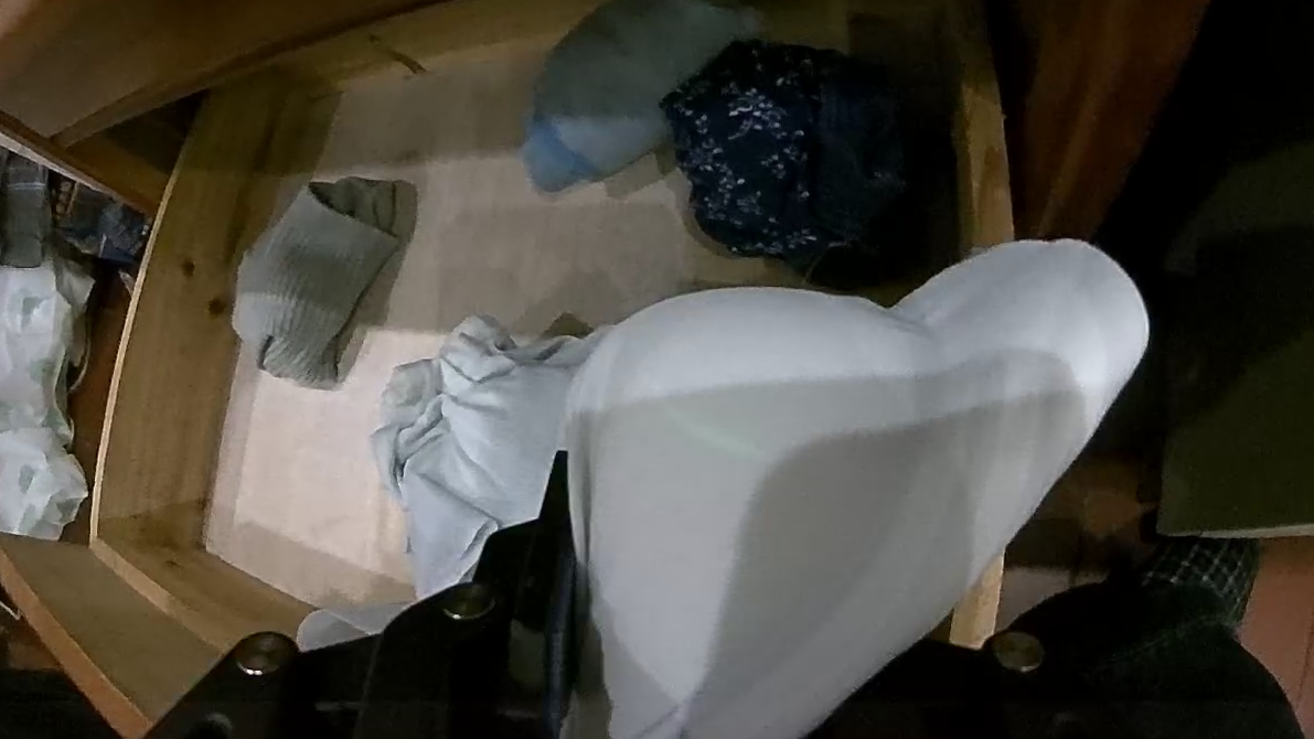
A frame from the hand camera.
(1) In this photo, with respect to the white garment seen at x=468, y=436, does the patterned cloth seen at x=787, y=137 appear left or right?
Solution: Right.
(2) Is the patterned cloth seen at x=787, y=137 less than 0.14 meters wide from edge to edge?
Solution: Yes.
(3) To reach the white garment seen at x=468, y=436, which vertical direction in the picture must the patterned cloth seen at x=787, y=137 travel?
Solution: Down.
